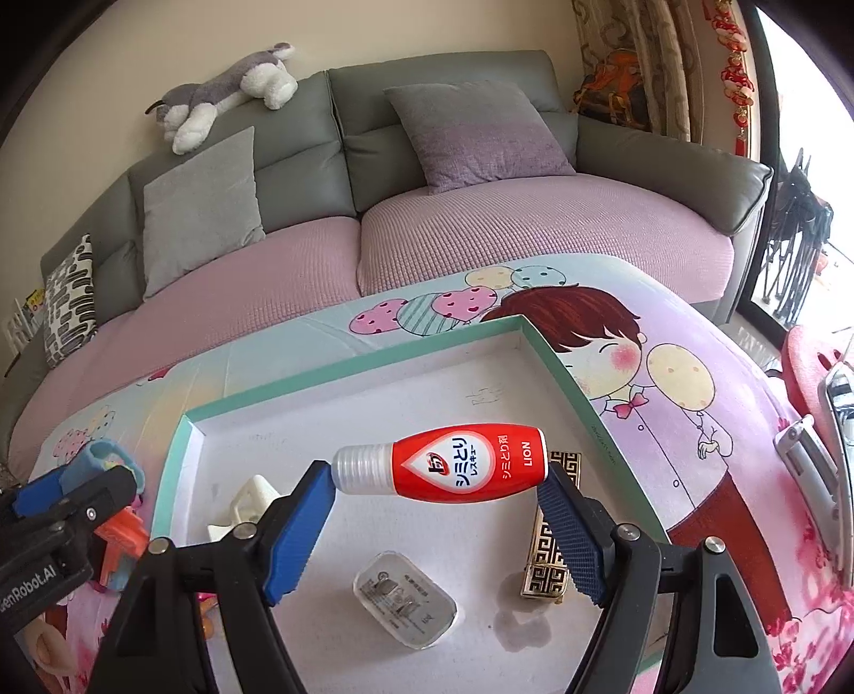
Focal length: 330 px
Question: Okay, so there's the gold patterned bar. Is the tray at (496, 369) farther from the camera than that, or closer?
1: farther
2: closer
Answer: 1

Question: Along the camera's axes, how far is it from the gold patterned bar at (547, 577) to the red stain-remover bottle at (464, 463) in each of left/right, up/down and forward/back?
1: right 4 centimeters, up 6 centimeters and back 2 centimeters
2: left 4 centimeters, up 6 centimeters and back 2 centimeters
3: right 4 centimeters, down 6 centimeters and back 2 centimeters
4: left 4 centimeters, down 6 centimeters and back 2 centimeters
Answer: 2

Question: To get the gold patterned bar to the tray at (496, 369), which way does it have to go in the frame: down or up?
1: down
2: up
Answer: 2

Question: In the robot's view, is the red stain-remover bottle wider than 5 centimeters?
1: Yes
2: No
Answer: 2

